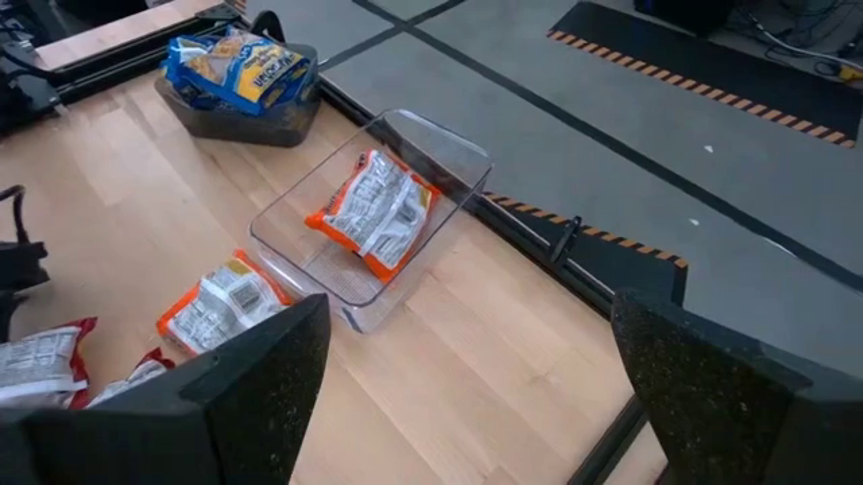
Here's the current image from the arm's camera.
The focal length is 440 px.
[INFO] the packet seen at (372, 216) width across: 10.5 centimetres
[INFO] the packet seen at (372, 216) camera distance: 49.1 centimetres
